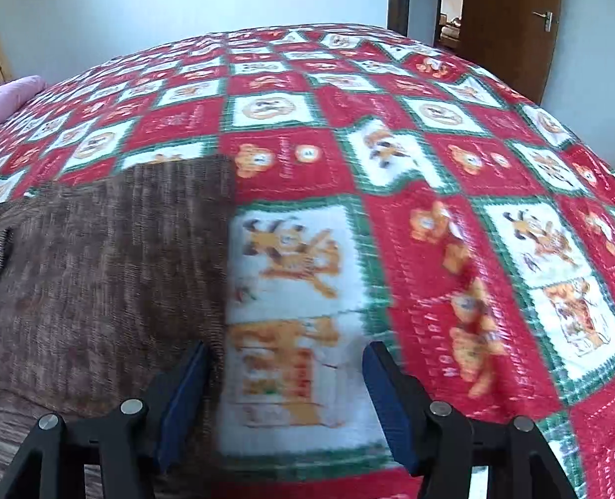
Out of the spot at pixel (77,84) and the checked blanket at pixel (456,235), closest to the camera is the checked blanket at pixel (456,235).
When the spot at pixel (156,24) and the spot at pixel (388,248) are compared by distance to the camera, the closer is the spot at pixel (388,248).
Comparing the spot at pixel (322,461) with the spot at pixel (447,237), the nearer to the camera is the spot at pixel (322,461).
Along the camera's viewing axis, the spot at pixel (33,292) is 124 mm out.
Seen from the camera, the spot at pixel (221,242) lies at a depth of 152 mm.
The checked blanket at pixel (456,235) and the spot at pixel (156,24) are 2038 mm apart.
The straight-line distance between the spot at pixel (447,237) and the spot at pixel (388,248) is 34 mm.
